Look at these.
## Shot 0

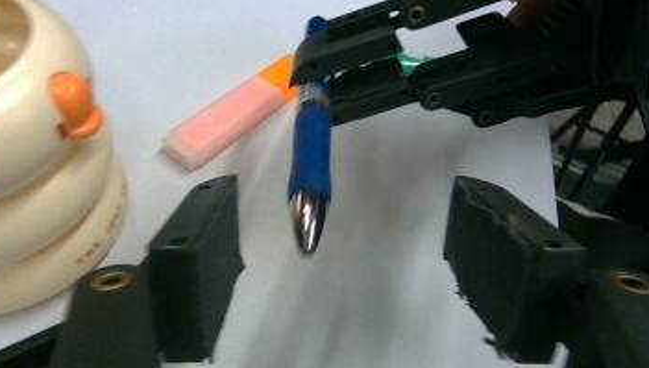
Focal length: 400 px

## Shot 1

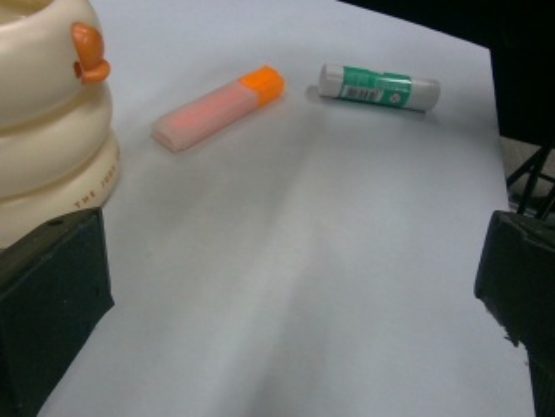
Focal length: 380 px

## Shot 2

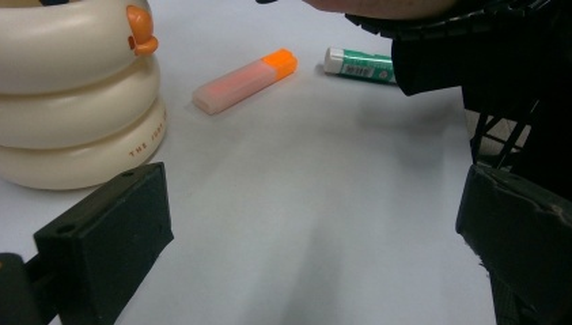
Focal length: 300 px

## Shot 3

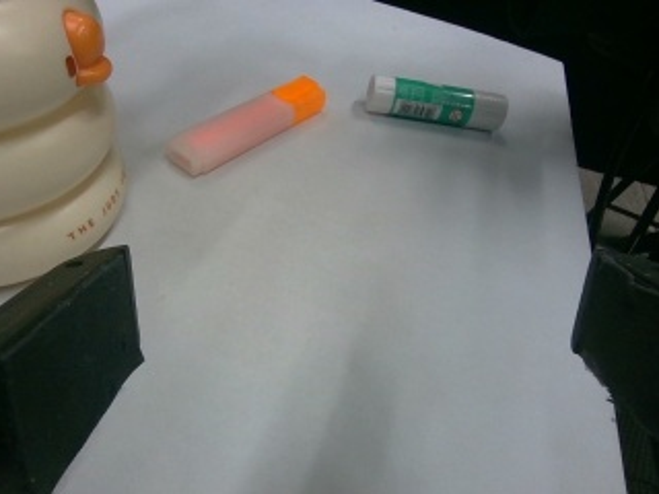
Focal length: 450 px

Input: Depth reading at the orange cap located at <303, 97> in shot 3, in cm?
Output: 28.4 cm.
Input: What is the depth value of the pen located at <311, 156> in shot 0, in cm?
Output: 11.6 cm.
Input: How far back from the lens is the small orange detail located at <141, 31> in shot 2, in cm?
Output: 13.9 cm.
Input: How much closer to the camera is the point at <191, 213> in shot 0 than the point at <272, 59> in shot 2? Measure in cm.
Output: 20.2 cm.
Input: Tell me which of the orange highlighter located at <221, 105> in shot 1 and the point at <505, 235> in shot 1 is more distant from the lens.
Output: The orange highlighter located at <221, 105> in shot 1.
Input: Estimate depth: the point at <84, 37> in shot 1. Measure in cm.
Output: 13.6 cm.
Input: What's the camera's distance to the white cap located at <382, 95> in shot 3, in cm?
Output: 30.5 cm.
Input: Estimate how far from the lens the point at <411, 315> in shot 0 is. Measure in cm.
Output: 19.8 cm.
